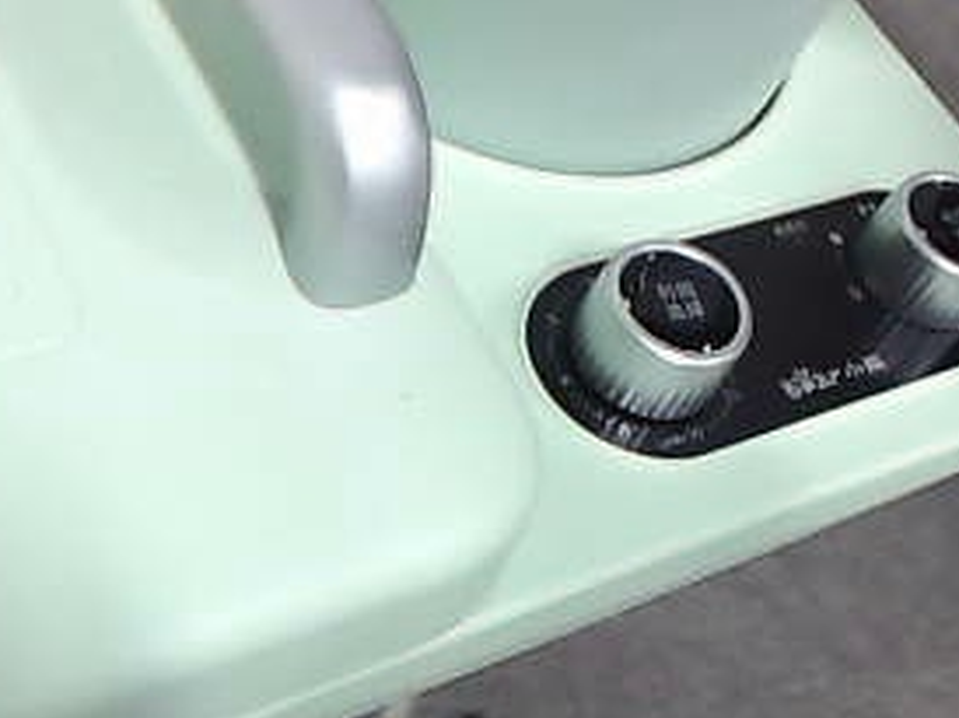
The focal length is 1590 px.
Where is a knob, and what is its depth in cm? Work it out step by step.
Pixel: (659, 334)
Edges: (612, 400), (707, 257)
Size in pixels = sqrt((707 - 612)^2 + (400 - 257)^2) = 172 px
True size ≈ 3.7 cm
Distance from the camera = focal length * true size / size in pixels = 1590 * 3.7 / 172 = 34.2 cm
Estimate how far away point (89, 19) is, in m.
0.305
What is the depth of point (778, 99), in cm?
40.0
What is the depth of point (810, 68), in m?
0.412
